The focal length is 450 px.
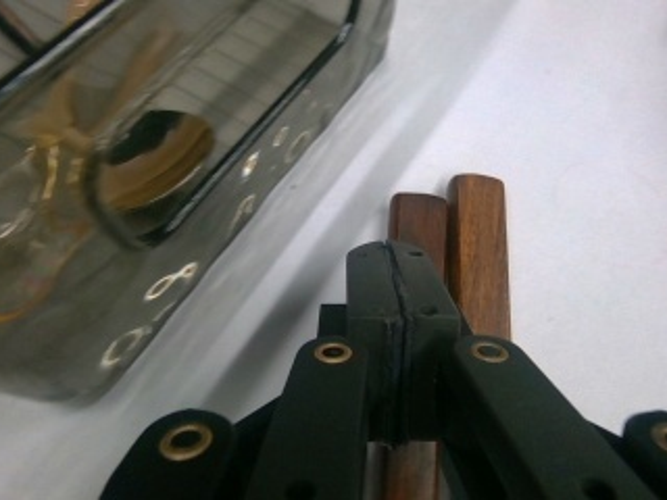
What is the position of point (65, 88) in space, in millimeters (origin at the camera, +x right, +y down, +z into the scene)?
(-33, -20, 56)

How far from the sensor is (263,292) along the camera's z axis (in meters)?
0.124

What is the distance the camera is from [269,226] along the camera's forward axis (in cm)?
13.2

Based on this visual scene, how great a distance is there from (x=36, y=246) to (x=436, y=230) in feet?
0.266

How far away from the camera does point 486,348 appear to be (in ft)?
0.231

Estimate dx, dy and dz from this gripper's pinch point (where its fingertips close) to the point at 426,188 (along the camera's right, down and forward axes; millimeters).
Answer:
(17, -27, 28)

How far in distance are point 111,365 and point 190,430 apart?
0.057 metres

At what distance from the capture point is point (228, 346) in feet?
0.384

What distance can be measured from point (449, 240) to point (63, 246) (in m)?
0.082

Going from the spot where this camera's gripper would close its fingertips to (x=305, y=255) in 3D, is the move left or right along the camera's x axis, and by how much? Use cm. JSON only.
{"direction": "left", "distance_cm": 2.0}

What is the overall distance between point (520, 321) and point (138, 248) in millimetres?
99

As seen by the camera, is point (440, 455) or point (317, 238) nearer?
point (440, 455)

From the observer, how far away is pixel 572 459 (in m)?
0.049

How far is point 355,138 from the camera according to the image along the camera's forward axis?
0.484 ft

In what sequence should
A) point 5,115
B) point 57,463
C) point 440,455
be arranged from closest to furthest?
point 5,115
point 440,455
point 57,463

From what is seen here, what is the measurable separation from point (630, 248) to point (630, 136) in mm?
46

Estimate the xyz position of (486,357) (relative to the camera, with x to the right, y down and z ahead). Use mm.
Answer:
(23, 16, 68)

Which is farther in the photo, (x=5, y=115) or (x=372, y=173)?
(x=372, y=173)

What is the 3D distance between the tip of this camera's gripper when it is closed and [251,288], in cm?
3.6

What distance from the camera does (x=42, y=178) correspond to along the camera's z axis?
0.198 ft

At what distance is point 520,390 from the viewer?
0.061 m

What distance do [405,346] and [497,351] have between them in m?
0.015

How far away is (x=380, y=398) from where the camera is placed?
77mm

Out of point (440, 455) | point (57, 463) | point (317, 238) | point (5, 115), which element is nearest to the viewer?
point (5, 115)

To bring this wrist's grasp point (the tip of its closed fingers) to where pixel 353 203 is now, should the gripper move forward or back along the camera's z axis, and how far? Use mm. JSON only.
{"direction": "forward", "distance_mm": 24}

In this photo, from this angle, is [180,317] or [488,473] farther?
[180,317]

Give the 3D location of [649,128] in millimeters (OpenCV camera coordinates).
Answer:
(113, -44, 158)
